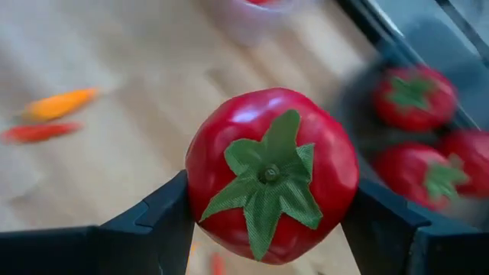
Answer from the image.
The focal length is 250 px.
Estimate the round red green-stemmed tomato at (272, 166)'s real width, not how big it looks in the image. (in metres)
Just about 0.056 metres.

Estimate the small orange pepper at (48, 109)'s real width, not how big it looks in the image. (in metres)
Just about 0.020 metres.

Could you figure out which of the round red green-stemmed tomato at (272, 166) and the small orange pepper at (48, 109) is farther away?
The small orange pepper is the farther one.

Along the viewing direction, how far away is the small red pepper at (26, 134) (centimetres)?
Its depth is about 22.7 centimetres.

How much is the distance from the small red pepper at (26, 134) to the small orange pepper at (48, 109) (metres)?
Around 0.030 metres.

